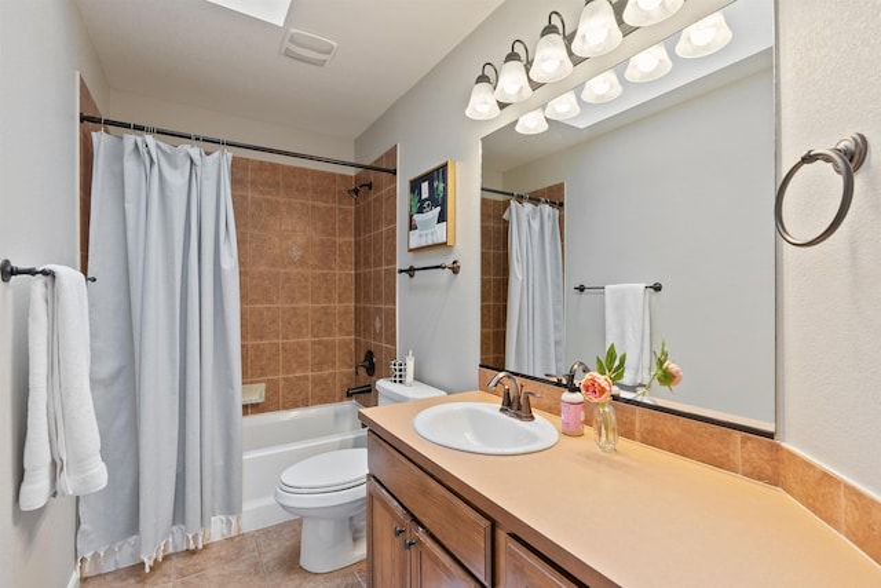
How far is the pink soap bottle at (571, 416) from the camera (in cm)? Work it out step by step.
Endpoints: (572, 392), (572, 436)
Physical size: about 13.2 cm
Size in the image = 436 - 392 = 44 px
Focal length: about 390 px
Depth = focal length * physical size / size in the image = 390 * 13.2 / 44 = 117.0 cm
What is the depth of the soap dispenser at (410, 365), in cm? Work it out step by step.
Endpoints: (410, 350), (410, 385)
Physical size: about 19.2 cm
Size in the image = 385 - 350 = 35 px
Depth = focal length * physical size / size in the image = 390 * 19.2 / 35 = 213.9 cm
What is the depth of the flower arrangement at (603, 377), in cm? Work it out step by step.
Endpoints: (615, 346), (584, 399)
Physical size: about 16.2 cm
Size in the image = sqrt((615 - 584)^2 + (399 - 346)^2) = 61 px
Depth = focal length * physical size / size in the image = 390 * 16.2 / 61 = 103.6 cm
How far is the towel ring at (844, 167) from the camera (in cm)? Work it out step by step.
Endpoints: (850, 134), (813, 247)
Physical size: about 19.2 cm
Size in the image = sqrt((850 - 813)^2 + (247 - 134)^2) = 119 px
Depth = focal length * physical size / size in the image = 390 * 19.2 / 119 = 62.9 cm
